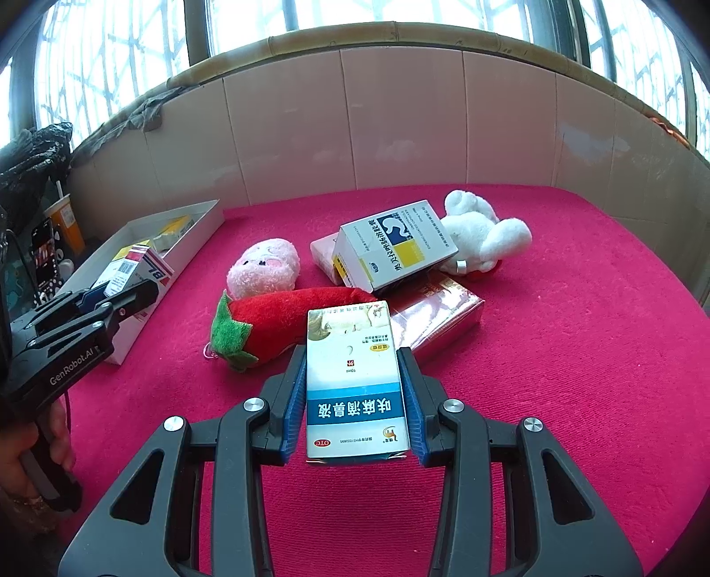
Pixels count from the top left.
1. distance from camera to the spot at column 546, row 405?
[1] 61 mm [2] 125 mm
[2]
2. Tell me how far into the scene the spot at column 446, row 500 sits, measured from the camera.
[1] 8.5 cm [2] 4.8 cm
[2]
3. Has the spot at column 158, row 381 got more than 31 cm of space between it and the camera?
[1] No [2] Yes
[1]
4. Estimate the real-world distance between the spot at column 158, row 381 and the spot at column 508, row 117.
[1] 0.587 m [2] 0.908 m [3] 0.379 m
[1]
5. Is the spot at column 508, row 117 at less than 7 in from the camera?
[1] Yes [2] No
[2]
